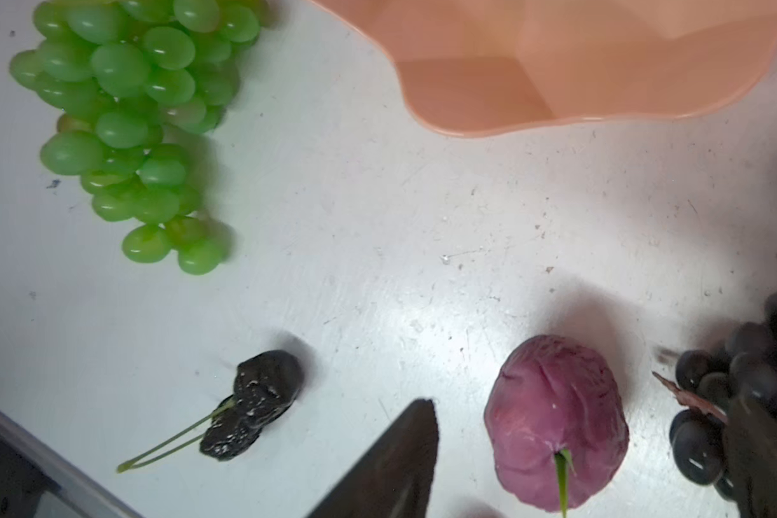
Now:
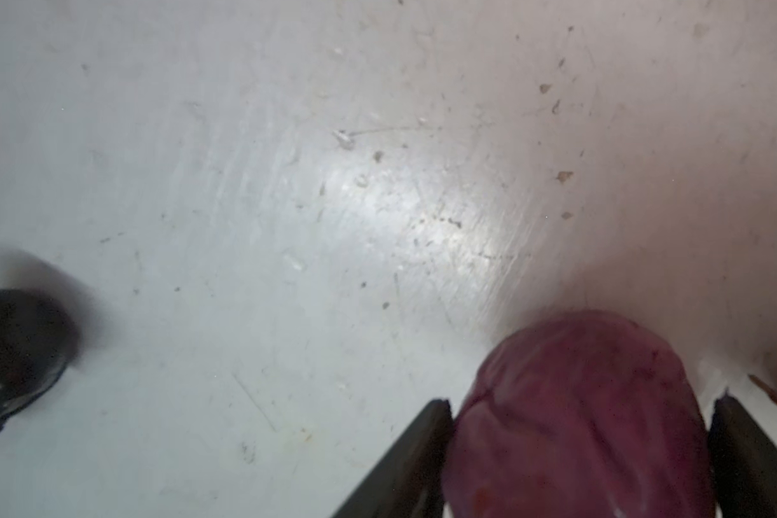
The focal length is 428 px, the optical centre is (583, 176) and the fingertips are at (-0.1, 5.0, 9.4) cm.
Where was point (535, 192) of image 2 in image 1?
[535, 279]
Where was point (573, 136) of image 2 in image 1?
[552, 248]
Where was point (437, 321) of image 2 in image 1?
[487, 357]
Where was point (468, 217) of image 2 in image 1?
[503, 295]
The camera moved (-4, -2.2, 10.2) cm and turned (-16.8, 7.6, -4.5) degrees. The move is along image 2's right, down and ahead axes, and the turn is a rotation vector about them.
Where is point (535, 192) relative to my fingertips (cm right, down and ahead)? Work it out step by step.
In image 1: (535, 279)
Lens distortion: small
Corrected for the turn = (535, 279) rotated by (16.8, -7.6, 4.5) degrees = (475, 146)
Disparity in x = 475 - 535 = -60 px
Pixels from centre = 475 - 583 = -108 px
Depth = (focal length * move right - pixels from centre * move ahead) / disparity = (428 * (-4) - (-108) * 10.2) / (-60) = (-1712 - (-1101.6)) / (-60) = -610.4 / (-60) = 10.2 cm
Right of the camera = (x - centre x) * depth / focal length = (535 - 583) * 10.2 / 428 = -1.1 cm
Down from the camera = (y - centre y) * depth / focal length = (192 - 176) * 10.2 / 428 = 0.4 cm
Offset = (right, down, depth) - fingertips = (-1.1, 0.4, 10.2) - (-0.1, 5.0, 9.4) = (-1.0, -4.6, 0.8) cm
If I closed now, would that point be between the fingertips? no
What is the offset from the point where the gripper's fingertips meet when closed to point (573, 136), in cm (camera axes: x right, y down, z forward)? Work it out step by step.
In image 1: (552, 248)
Lens distortion: small
Corrected for the turn = (552, 248) rotated by (16.8, -7.6, 4.5) degrees = (493, 117)
Disparity in x = 493 - 573 = -80 px
Pixels from centre = 493 - 583 = -90 px
Depth = (focal length * move right - pixels from centre * move ahead) / disparity = (428 * (-4) - (-90) * 10.2) / (-80) = (-1712 - (-918)) / (-80) = -794 / (-80) = 9.9 cm
Right of the camera = (x - centre x) * depth / focal length = (573 - 583) * 9.9 / 428 = -0.2 cm
Down from the camera = (y - centre y) * depth / focal length = (136 - 176) * 9.9 / 428 = -0.9 cm
Offset = (right, down, depth) - fingertips = (-0.2, -0.9, 9.9) - (-0.1, 5.0, 9.4) = (-0.1, -5.9, 0.5) cm
If I closed now, would that point be between the fingertips? no
